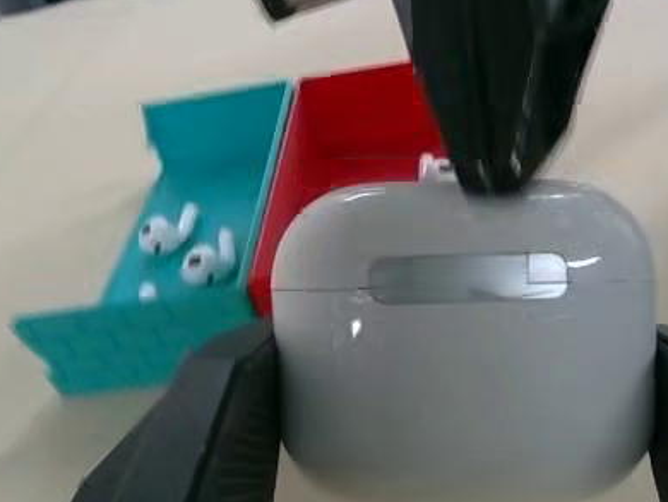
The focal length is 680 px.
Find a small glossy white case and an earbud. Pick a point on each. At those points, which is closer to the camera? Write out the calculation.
Small glossy white case: pixel (468, 338), depth ≈ 8.5 cm
Earbud: pixel (204, 266), depth ≈ 28.6 cm
Comparison: 8.5 < 28.6
Closer to the camera: small glossy white case
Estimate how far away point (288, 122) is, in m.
0.314
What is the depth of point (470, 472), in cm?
8.5
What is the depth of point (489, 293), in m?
0.085
